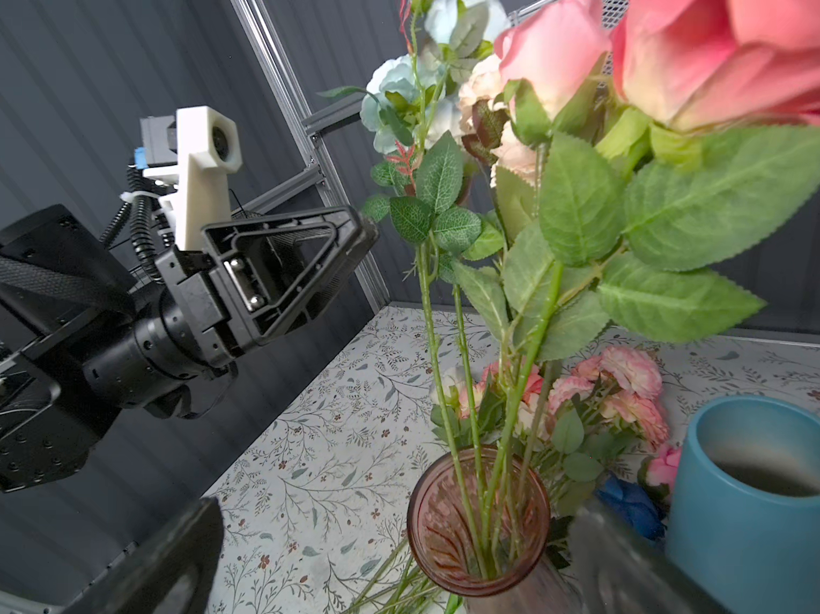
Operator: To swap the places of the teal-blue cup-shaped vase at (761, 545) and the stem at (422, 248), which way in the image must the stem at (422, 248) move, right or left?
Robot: Right
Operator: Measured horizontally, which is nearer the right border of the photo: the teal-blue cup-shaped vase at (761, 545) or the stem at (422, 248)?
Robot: The teal-blue cup-shaped vase
